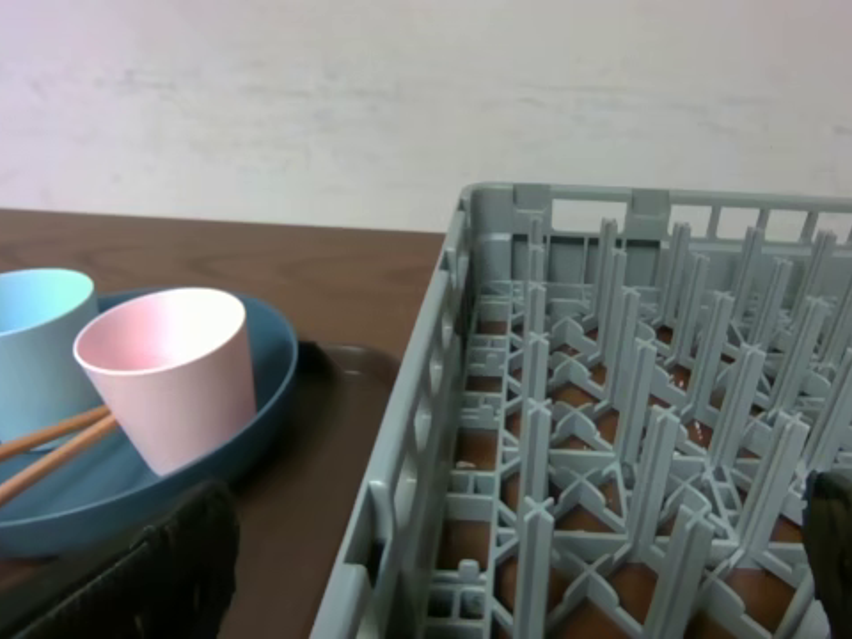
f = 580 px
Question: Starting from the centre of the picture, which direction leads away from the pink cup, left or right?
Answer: right

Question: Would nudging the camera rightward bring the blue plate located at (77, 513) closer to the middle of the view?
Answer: no

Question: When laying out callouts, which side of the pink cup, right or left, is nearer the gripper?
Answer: right

